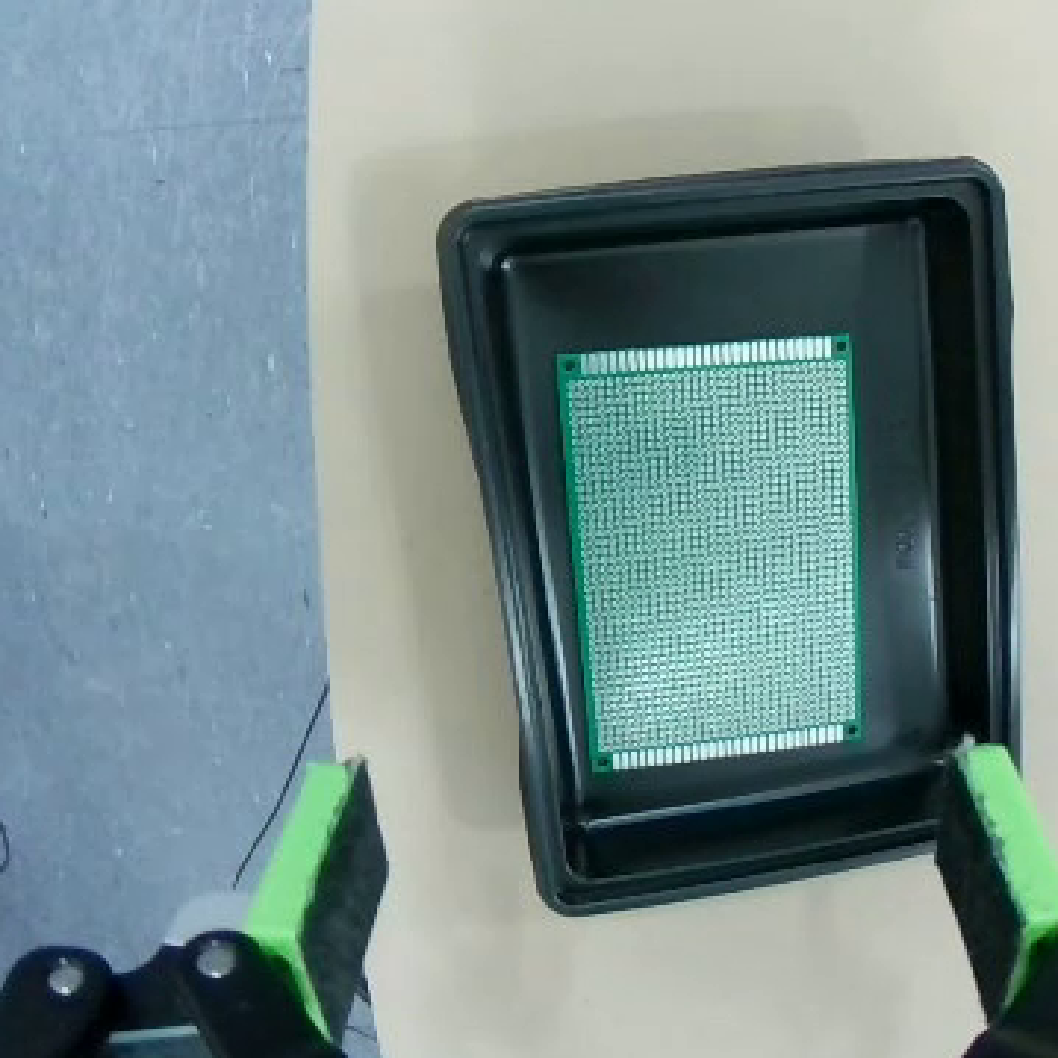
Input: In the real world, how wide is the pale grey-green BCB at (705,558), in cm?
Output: ~7.8 cm
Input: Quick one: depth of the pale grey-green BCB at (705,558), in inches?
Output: ~11.3 in
